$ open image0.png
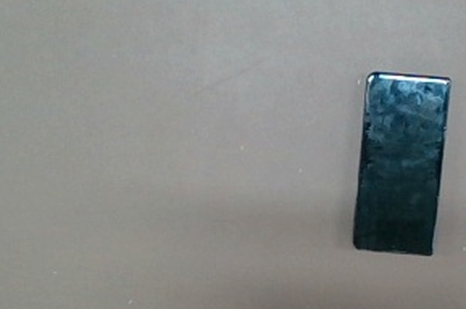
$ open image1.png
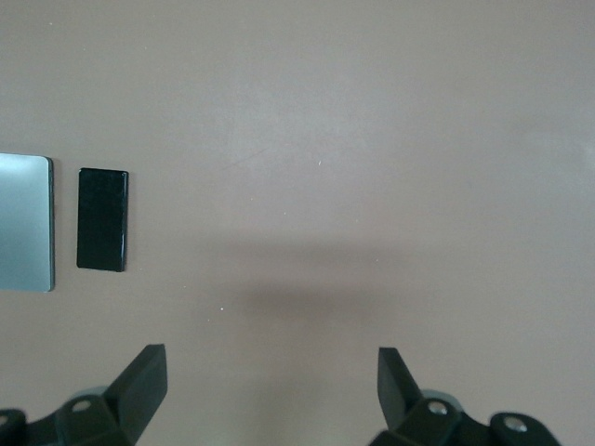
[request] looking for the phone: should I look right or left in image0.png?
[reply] right
